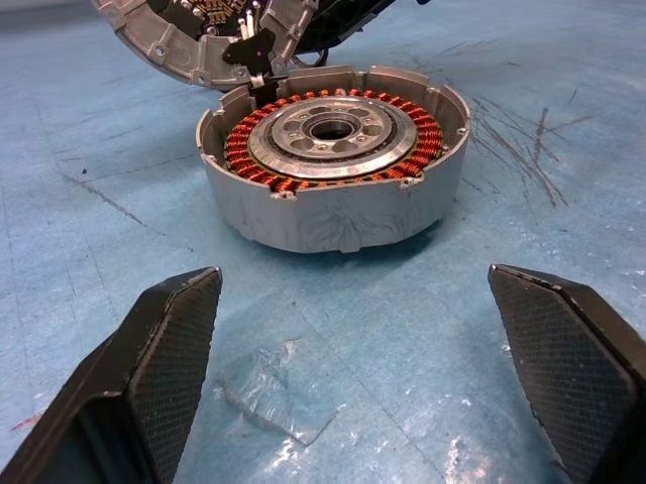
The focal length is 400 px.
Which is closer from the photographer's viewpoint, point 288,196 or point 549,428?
point 549,428

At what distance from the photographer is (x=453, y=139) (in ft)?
0.466

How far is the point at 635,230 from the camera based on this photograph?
137 millimetres

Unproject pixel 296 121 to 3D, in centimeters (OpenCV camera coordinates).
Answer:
(-1.0, -4.7, 15.0)

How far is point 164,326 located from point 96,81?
10.73 inches

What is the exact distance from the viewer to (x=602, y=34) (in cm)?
28.5

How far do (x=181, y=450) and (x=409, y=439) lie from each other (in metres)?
0.050

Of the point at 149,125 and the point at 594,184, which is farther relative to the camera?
the point at 149,125

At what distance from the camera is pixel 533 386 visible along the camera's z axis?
0.280 ft

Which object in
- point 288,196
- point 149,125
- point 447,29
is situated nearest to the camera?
point 288,196

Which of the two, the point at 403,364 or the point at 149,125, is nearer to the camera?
the point at 403,364

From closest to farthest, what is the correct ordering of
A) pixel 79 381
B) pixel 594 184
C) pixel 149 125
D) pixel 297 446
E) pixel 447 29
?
pixel 79 381, pixel 297 446, pixel 594 184, pixel 149 125, pixel 447 29

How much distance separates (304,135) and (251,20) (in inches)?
2.47

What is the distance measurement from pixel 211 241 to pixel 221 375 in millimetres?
56

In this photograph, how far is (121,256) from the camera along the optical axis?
0.142 metres

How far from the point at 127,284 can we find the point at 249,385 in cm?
5.9

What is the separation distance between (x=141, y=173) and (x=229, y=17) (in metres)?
0.079

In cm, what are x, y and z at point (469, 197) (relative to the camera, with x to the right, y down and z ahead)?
(5.8, -1.9, 15.6)

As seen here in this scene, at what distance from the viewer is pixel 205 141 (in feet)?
0.466

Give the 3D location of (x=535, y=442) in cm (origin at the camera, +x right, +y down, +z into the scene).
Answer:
(4.8, 4.5, 8.9)

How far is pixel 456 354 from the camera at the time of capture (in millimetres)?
106

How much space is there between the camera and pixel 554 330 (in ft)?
0.250

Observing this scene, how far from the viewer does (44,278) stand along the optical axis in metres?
0.136
